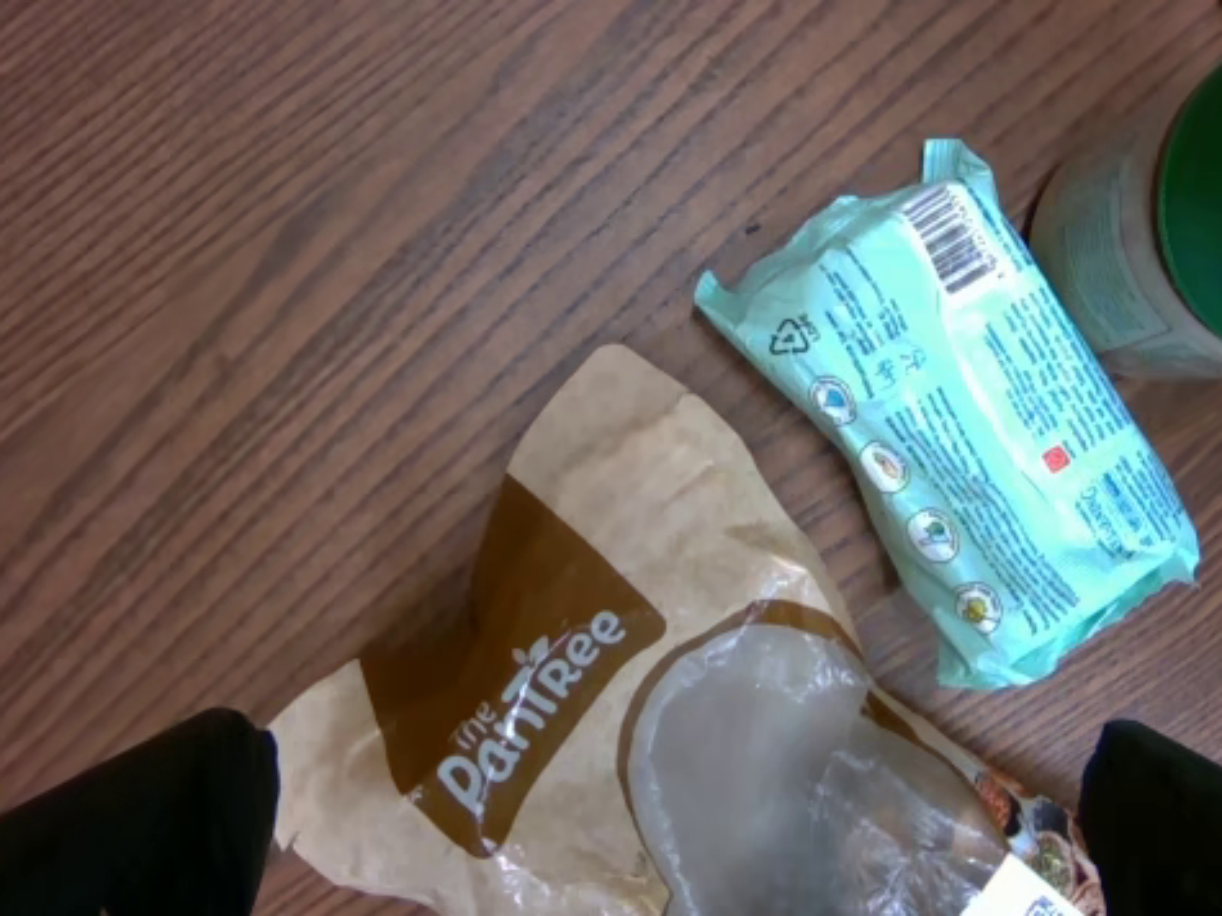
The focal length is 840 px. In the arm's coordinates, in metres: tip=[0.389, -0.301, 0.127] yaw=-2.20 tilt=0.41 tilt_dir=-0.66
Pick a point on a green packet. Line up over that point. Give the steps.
Green packet: pixel (901, 322)
Where the gripper would land: (655, 592)
Offset right in the picture: about 0.057 m
Offset up in the picture: about 0.064 m
Picture right, in the arm's axes = (cos(yaw), sin(yaw)) = (cos(-2.20), sin(-2.20)) = (-0.589, -0.808)
Picture up, in the arm's axes = (-sin(yaw), cos(yaw)) = (0.808, -0.589)
Move = offset right * picture right + offset up * picture up = 0.057 * (-0.589, -0.808) + 0.064 * (0.808, -0.589) = (0.018, -0.084) m
New position = tip + move = (0.389, -0.301) + (0.018, -0.084) = (0.407, -0.385) m
Length of the move = sqrt(0.018^2 + (-0.084)^2) = 0.086 m
Lined up already (within 0.02 m)? 0.086 >= 0.02, so no
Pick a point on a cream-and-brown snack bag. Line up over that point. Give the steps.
Cream-and-brown snack bag: pixel (644, 760)
Where the gripper would land: (655, 592)
Offset right in the picture: about -0.002 m
Offset up in the picture: about -0.045 m
Picture right, in the arm's axes = (cos(yaw), sin(yaw)) = (cos(-2.20), sin(-2.20)) = (-0.589, -0.808)
Picture up, in the arm's axes = (-sin(yaw), cos(yaw)) = (0.808, -0.589)
Move = offset right * picture right + offset up * picture up = -0.002 * (-0.589, -0.808) + (-0.045) * (0.808, -0.589) = (-0.035, 0.028) m
New position = tip + move = (0.389, -0.301) + (-0.035, 0.028) = (0.354, -0.273) m
Length of the move = sqrt((-0.035)^2 + 0.028^2) = 0.045 m
Lined up already (within 0.02 m)? 0.045 >= 0.02, so no
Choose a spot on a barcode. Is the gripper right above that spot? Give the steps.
Barcode: pixel (963, 261)
Where the gripper would land: (655, 592)
Offset right in the picture: about 0.073 m
Offset up in the picture: about 0.079 m
Picture right, in the arm's axes = (cos(yaw), sin(yaw)) = (cos(-2.20), sin(-2.20)) = (-0.589, -0.808)
Picture up, in the arm's axes = (-sin(yaw), cos(yaw)) = (0.808, -0.589)
Move = offset right * picture right + offset up * picture up = 0.073 * (-0.589, -0.808) + 0.079 * (0.808, -0.589) = (0.021, -0.106) m
New position = tip + move = (0.389, -0.301) + (0.021, -0.106) = (0.410, -0.407) m
Length of the move = sqrt(0.021^2 + (-0.106)^2) = 0.108 m
Lined up (within 0.02 m)? 0.108 >= 0.02, so no
